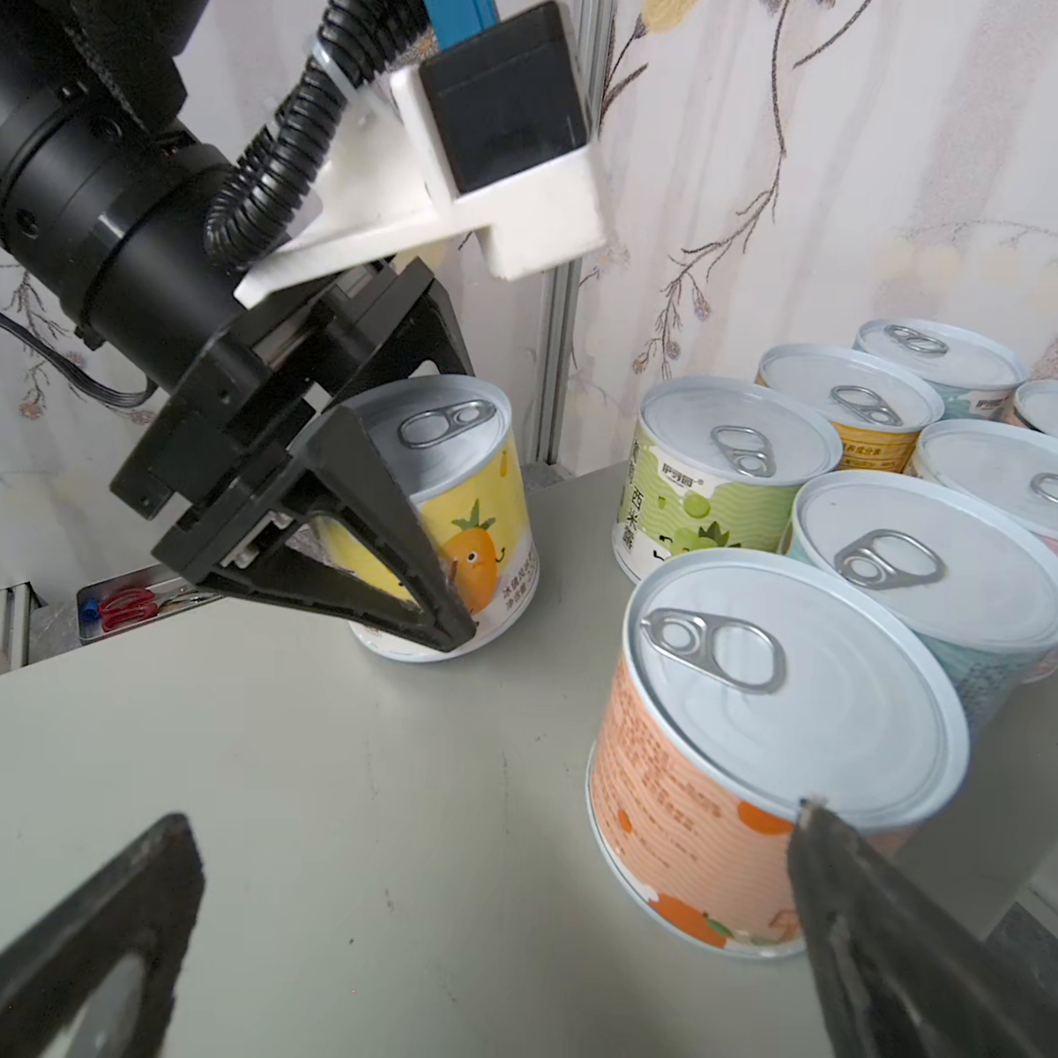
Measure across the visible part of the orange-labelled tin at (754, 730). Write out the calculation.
Physical size ≈ 9.7 cm
Endpoints: (613, 872), (880, 605)
Size in the image = √((880 - 613)² + (872 - 605)²) = 378 px
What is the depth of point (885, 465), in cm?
24.4
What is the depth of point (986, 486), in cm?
21.0
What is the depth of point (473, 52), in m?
0.118
